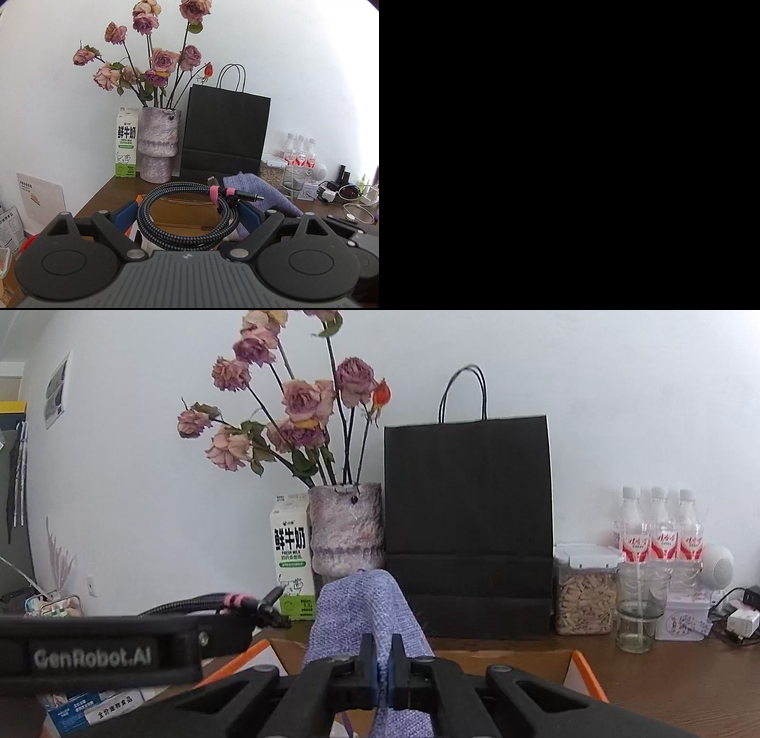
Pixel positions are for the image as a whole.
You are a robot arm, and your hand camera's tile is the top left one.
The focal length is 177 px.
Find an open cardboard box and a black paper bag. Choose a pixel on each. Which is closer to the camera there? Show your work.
Open cardboard box: pixel (184, 213), depth ≈ 35.7 cm
Black paper bag: pixel (225, 133), depth ≈ 53.1 cm
Comparison: 35.7 < 53.1
Closer: open cardboard box
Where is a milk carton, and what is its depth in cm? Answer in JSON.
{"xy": [126, 141], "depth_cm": 55.1}
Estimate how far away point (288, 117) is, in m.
0.613
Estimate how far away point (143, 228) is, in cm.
11.8
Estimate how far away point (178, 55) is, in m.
0.404
